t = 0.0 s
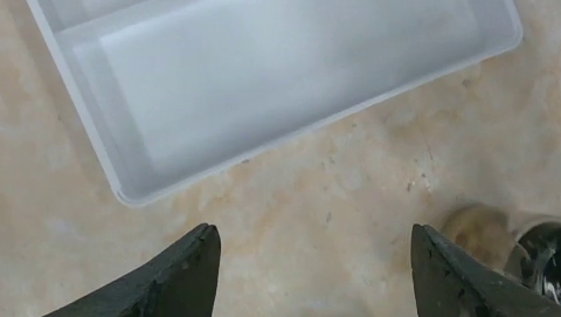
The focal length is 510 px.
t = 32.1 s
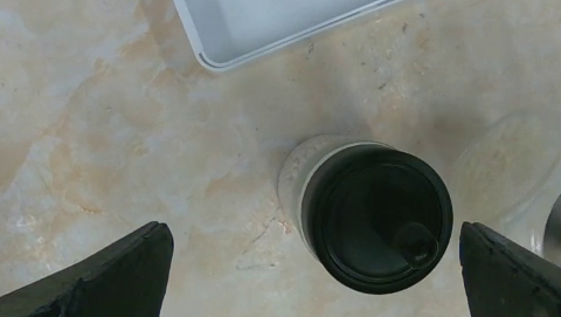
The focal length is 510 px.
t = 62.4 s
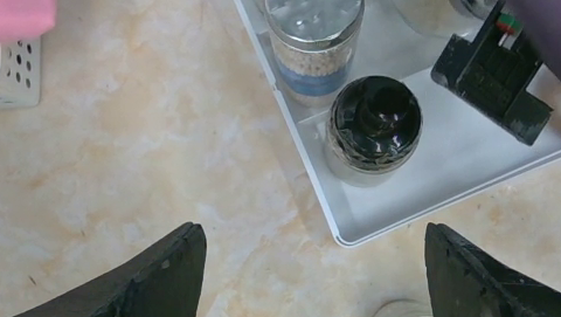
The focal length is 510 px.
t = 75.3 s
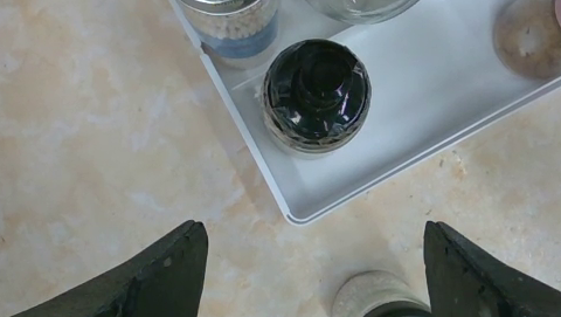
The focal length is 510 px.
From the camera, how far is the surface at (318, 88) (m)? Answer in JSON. {"estimate_m": 0.263}
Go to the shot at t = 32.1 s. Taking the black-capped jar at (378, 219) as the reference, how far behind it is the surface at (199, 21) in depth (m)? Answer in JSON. {"estimate_m": 0.089}
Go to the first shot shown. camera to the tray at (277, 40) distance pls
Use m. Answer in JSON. {"estimate_m": 0.334}
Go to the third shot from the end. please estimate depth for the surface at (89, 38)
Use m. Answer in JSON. {"estimate_m": 0.291}
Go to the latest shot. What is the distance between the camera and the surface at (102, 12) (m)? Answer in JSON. {"estimate_m": 0.388}
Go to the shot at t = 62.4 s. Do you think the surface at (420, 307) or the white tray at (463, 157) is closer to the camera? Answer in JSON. {"estimate": "surface at (420, 307)"}
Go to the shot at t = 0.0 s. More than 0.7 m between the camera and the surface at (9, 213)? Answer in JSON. {"estimate": false}
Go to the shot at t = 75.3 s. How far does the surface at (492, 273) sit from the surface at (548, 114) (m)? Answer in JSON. {"estimate_m": 0.336}
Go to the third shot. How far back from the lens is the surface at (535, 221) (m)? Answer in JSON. {"estimate_m": 0.407}
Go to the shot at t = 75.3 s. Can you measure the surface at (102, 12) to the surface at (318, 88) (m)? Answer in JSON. {"estimate_m": 0.210}
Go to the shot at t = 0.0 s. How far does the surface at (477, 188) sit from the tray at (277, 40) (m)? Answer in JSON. {"estimate_m": 0.176}
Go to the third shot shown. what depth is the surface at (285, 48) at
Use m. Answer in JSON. {"estimate_m": 0.305}
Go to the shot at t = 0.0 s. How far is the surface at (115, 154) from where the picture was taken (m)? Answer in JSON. {"estimate_m": 0.320}
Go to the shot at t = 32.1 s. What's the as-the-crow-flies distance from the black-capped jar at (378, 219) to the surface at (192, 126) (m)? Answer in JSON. {"estimate_m": 0.140}
